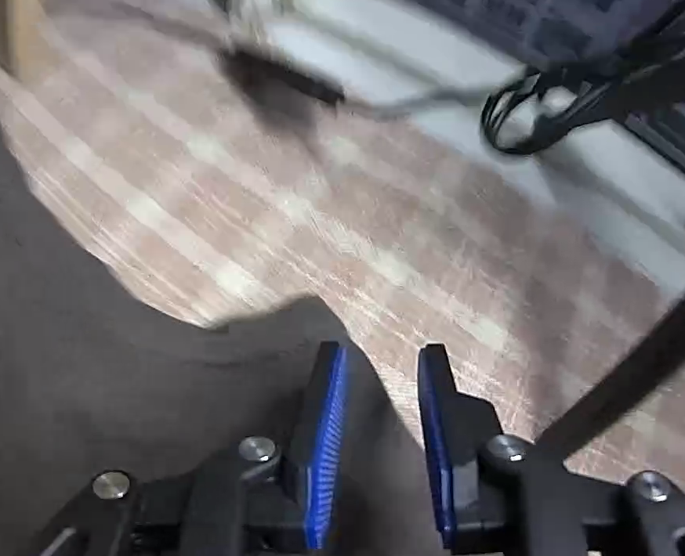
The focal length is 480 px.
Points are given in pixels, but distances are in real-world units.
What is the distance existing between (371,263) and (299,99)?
0.416 ft

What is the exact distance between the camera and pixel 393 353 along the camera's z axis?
0.640 feet

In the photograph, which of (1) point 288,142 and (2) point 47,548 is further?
(1) point 288,142

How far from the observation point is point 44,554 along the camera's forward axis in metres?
0.046

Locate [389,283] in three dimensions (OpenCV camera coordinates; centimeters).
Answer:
(2.1, 0.2, 21.5)

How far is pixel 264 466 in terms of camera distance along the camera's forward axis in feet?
0.231

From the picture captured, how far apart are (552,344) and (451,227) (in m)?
0.077

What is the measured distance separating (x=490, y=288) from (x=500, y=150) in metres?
0.098

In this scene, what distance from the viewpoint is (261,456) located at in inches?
2.86

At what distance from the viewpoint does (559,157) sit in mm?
270

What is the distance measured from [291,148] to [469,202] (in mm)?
101

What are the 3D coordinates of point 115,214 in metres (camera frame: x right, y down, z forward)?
(-0.112, -0.029, 0.217)

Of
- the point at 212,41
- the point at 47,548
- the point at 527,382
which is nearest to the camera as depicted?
the point at 47,548

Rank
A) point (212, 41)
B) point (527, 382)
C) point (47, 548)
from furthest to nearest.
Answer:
1. point (212, 41)
2. point (527, 382)
3. point (47, 548)

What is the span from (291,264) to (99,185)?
0.370 feet

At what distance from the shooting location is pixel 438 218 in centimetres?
23.9

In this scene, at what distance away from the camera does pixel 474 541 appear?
0.061 metres

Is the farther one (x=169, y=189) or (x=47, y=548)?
(x=169, y=189)

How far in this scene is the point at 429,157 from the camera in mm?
261

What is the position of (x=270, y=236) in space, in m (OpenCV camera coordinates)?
(-0.034, -0.019, 0.222)

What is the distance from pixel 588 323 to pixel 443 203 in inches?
3.81

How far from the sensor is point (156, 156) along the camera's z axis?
0.802 ft
